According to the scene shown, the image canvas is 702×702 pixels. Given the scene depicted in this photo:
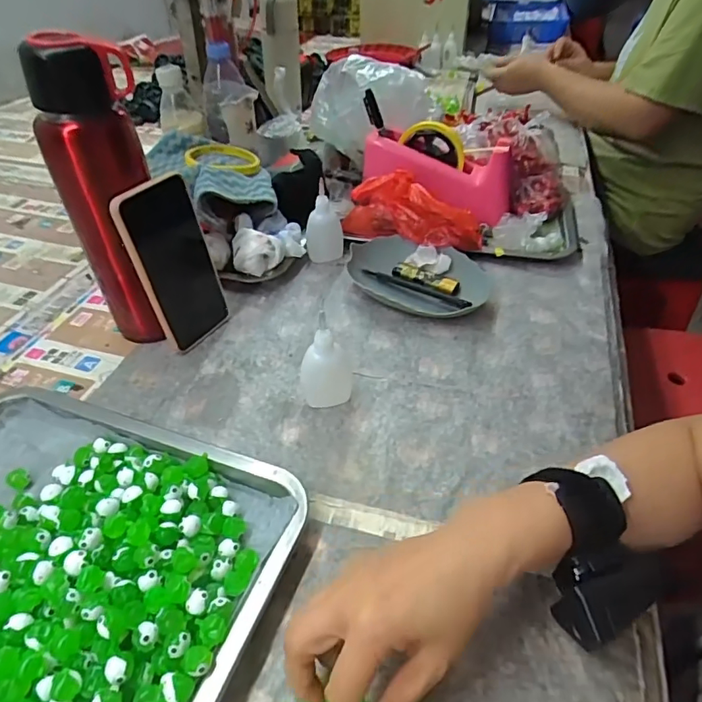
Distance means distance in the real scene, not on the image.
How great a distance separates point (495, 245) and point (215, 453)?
398 mm

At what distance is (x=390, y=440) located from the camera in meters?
0.42

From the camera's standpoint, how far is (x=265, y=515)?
37.1cm

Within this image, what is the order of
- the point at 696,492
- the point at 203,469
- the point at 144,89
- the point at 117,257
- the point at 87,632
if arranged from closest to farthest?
the point at 87,632, the point at 696,492, the point at 203,469, the point at 117,257, the point at 144,89

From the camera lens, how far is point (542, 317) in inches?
20.64

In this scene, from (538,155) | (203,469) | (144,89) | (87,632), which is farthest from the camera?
(144,89)

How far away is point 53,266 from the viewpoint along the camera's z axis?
62.9 cm

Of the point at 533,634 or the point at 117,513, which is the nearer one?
the point at 533,634

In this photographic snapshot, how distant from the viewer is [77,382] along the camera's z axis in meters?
0.48

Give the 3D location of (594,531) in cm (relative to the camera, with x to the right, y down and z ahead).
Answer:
(14.7, 10.9, 30.0)

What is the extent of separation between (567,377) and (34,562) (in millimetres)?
439

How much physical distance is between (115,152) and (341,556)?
371 millimetres

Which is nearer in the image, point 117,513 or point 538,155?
point 117,513

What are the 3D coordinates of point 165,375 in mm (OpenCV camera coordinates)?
(-181, 24, 486)

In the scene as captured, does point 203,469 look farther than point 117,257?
No

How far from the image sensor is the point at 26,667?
27.2cm

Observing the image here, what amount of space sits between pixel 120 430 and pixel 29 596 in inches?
5.46

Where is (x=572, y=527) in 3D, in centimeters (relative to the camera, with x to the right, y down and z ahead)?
(13.2, 10.5, 29.6)

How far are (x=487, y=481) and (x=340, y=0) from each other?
5.315 feet

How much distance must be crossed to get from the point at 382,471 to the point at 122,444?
21.3 centimetres

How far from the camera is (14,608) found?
295mm

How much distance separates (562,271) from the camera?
0.58 metres

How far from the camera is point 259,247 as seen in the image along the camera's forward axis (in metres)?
0.55
